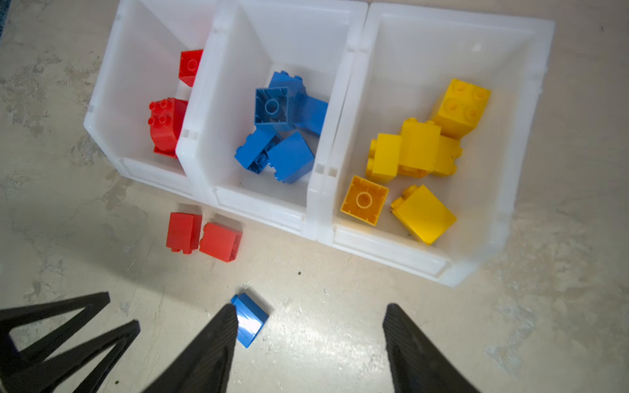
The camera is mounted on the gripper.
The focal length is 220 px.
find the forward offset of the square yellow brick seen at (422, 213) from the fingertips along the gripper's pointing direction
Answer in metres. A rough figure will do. 0.10 m
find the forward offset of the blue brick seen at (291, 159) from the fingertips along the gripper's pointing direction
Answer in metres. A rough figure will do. 0.15 m
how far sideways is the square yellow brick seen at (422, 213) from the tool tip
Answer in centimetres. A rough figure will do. 10 cm right
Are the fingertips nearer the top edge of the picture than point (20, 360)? yes
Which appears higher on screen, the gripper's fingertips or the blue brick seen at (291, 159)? the blue brick seen at (291, 159)
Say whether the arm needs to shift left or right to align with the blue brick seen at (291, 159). left
